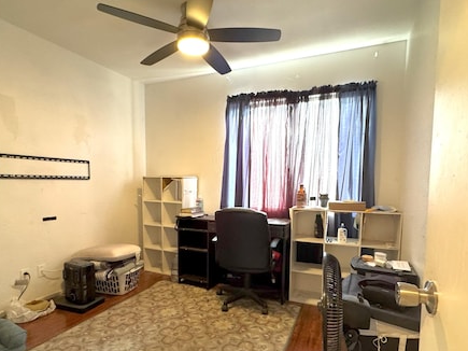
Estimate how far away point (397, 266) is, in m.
2.047
